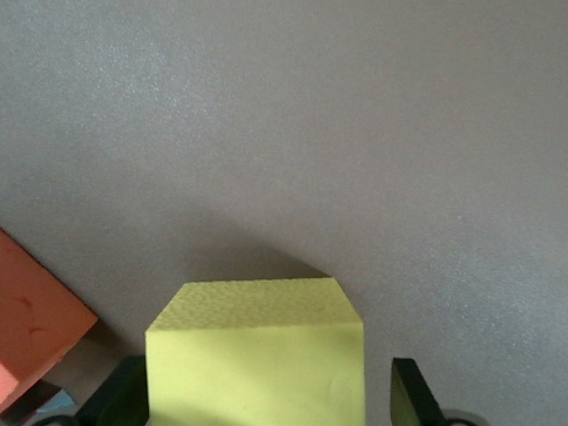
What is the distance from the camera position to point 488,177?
18.6 centimetres

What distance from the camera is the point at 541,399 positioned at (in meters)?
0.194

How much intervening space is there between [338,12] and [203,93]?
0.062m

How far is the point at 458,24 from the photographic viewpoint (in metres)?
0.181

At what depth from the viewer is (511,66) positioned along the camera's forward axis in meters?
0.183

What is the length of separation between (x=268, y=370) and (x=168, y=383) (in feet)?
0.090

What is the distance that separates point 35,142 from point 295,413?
14.2 cm

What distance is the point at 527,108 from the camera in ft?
0.605

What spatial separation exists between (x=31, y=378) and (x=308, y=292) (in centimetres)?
9.1

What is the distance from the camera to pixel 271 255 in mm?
186

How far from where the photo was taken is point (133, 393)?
0.461 feet

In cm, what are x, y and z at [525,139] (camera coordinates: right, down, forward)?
(10.0, -3.1, 18.5)

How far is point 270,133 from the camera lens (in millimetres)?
182

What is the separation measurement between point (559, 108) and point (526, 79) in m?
0.019

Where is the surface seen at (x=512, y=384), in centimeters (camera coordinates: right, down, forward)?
(9.9, 7.5, 19.3)

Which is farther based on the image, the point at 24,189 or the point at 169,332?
the point at 24,189

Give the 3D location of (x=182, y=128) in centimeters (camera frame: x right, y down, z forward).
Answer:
(-4.0, -3.3, 18.1)

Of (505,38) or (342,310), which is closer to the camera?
(342,310)

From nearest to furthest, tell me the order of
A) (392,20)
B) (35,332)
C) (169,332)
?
(169,332)
(35,332)
(392,20)

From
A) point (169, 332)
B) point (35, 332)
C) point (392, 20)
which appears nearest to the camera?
point (169, 332)

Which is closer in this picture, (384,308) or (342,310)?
(342,310)

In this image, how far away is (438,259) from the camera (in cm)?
18.8

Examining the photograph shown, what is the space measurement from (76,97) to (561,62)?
0.196 meters
